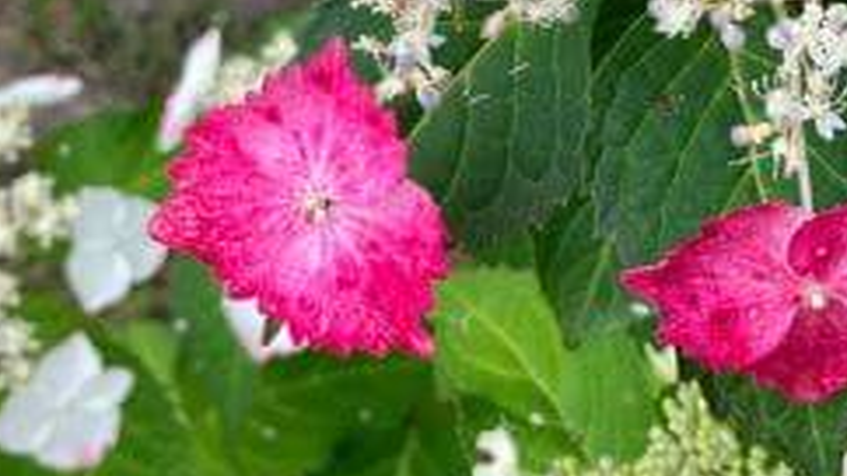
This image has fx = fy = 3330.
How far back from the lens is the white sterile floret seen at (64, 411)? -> approx. 41.8 centimetres
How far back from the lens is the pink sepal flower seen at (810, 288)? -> approx. 29.5 centimetres
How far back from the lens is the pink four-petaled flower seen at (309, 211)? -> approx. 30.7 centimetres
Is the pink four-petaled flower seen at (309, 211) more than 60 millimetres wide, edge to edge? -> no
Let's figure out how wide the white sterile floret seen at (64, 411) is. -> approx. 1.7 centimetres
